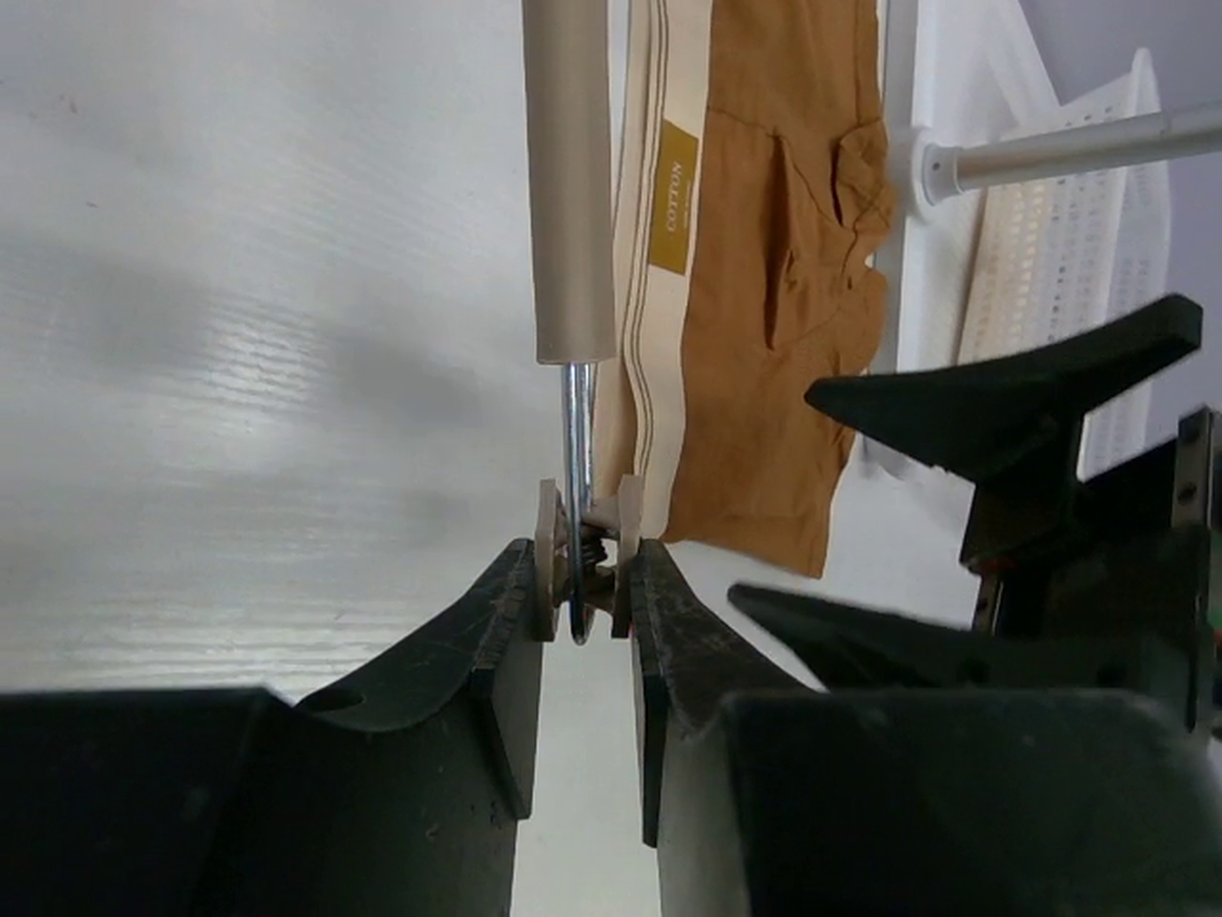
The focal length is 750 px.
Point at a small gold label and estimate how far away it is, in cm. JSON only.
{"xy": [680, 148], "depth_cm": 30.7}
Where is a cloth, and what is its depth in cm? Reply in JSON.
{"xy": [795, 195], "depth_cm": 37.5}
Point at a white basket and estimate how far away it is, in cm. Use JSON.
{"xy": [1072, 256], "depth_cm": 52.2}
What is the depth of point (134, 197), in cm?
16.9
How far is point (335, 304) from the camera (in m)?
0.206
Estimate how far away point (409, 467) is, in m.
0.227
